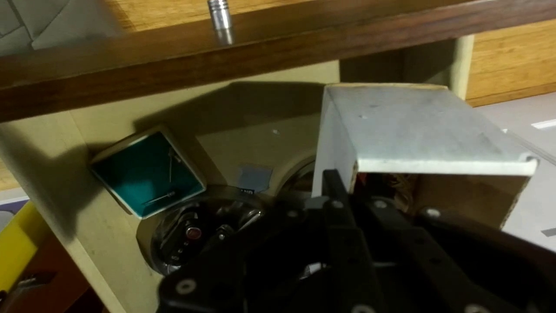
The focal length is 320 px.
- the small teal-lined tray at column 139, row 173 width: 3.0 in
